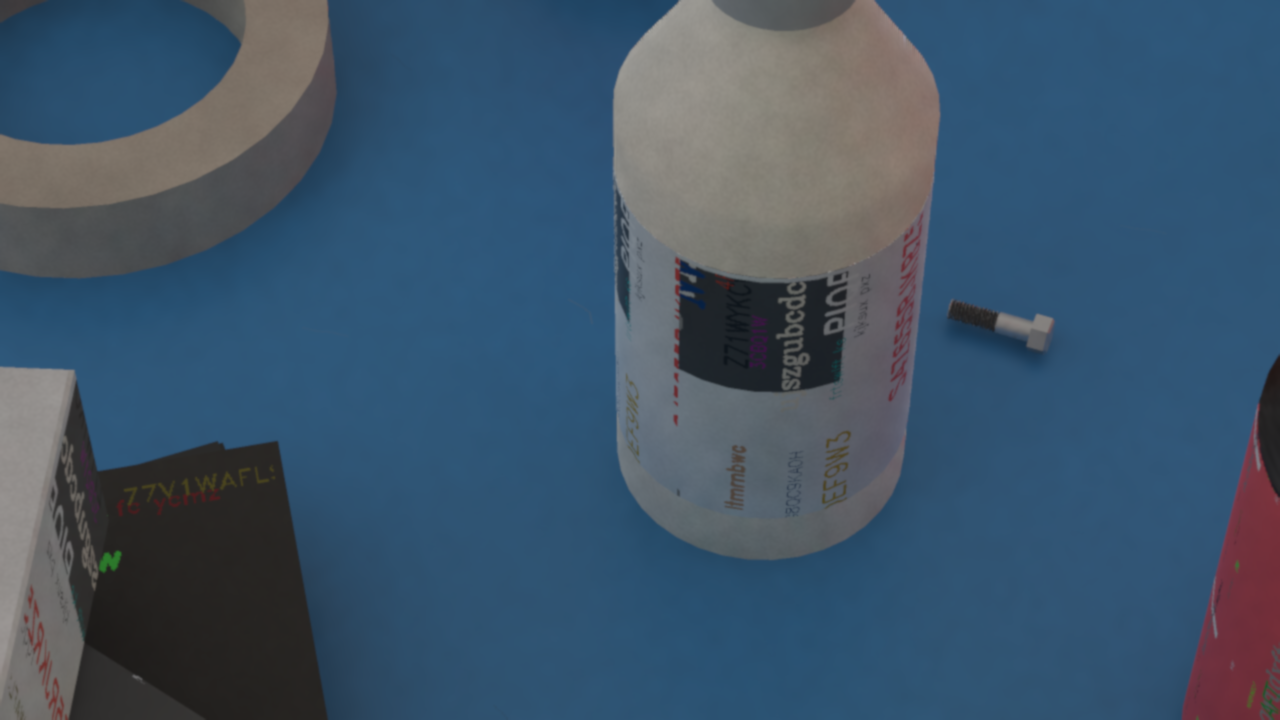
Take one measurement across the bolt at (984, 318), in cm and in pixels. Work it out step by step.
Physical span ≈ 2.4 cm
Edge pixels: (948, 308), (1051, 337)
Apparent span = √((1051 − 948)² + (337 − 308)²) = 107 px
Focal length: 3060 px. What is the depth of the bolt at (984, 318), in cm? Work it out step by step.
Distance from the camera = focal length × physical span / apparent span = 3060 × 2.4 / 107 = 68.6 cm
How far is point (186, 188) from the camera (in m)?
0.692
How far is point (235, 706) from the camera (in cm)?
58.9
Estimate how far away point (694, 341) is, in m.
0.604
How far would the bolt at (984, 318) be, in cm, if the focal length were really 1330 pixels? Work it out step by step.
Distance from the camera = focal length × physical span / apparent span = 1330 × 2.4 / 107 = 29.8 cm
